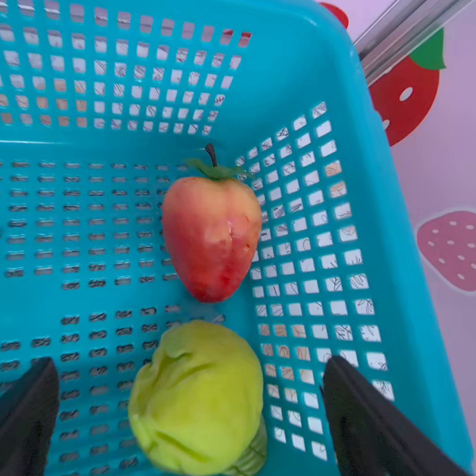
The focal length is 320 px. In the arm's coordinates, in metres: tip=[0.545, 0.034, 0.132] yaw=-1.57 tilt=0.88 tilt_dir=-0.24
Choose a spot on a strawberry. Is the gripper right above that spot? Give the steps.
Strawberry: at (209, 239)
Where the gripper would land: (138, 354)
Offset right in the picture ~ 0.031 m
Offset up in the picture ~ 0.056 m
Picture right, in the arm's axes = (cos(yaw), sin(yaw)) = (cos(-1.57), sin(-1.57)) = (0.001, -1.000)
Picture up, in the arm's axes = (-sin(yaw), cos(yaw)) = (1.000, 0.001)
Move = offset right * picture right + offset up * picture up = 0.031 * (0.001, -1.000) + 0.056 * (1.000, 0.001) = (0.056, -0.031) m
Goal = tip + move = (0.545, 0.034) + (0.056, -0.031) = (0.601, 0.003) m
Distance to move = sqrt(0.056**2 + (-0.031)**2) = 0.064 m
Lined up (within 0.02 m)? 0.064 >= 0.02, so no
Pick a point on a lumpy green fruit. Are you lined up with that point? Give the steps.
Lumpy green fruit: at (196, 401)
Where the gripper would land: (138, 354)
Offset right in the picture ~ 0.021 m
Offset up in the picture ~ -0.016 m
Picture right, in the arm's axes = (cos(yaw), sin(yaw)) = (cos(-1.57), sin(-1.57)) = (0.001, -1.000)
Picture up, in the arm's axes = (-sin(yaw), cos(yaw)) = (1.000, 0.001)
Move = offset right * picture right + offset up * picture up = 0.021 * (0.001, -1.000) + (-0.016) * (1.000, 0.001) = (-0.016, -0.021) m
Goal = tip + move = (0.545, 0.034) + (-0.016, -0.021) = (0.529, 0.013) m
Distance to move = sqrt((-0.016)**2 + (-0.021)**2) = 0.026 m
Lined up (within 0.02 m)? 0.026 >= 0.02, so no
